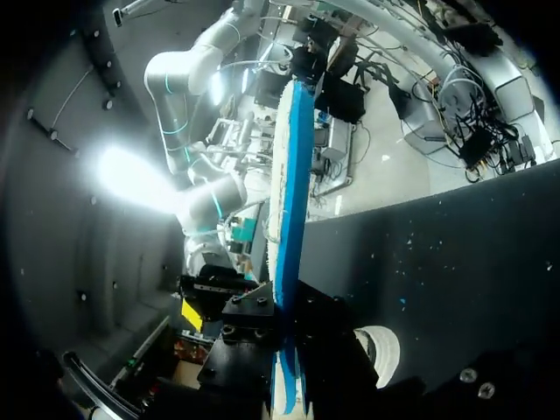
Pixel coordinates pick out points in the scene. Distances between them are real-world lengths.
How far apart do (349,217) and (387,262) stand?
13.8 centimetres

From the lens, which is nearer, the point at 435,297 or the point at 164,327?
the point at 435,297

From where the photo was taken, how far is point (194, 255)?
32.3cm

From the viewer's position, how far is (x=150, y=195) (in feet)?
8.74

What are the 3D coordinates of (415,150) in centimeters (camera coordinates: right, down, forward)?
(84.5, -44.9, 95.9)

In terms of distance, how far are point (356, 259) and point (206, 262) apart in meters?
0.25

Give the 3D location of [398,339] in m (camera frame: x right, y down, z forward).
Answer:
(0.125, 0.139, 0.147)

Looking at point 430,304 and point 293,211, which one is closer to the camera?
point 293,211

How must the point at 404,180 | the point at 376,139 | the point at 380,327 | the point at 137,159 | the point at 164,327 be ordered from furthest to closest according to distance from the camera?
1. the point at 164,327
2. the point at 137,159
3. the point at 376,139
4. the point at 404,180
5. the point at 380,327

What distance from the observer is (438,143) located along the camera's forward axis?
24.89 inches

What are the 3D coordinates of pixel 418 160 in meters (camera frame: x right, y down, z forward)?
(0.833, -0.363, 0.925)

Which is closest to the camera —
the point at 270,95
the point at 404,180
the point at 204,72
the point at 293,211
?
the point at 293,211

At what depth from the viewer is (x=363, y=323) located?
214mm

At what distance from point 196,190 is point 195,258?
15.0 cm

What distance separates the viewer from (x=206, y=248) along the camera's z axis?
33.5 centimetres

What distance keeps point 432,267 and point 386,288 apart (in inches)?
2.87

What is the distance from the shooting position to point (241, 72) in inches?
195.13

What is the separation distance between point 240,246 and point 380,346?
618.3cm

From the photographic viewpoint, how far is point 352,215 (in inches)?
12.91

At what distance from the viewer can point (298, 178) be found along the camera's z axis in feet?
0.24

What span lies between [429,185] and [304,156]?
110.5 centimetres

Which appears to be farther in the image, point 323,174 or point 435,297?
point 323,174

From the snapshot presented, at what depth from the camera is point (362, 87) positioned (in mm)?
1749
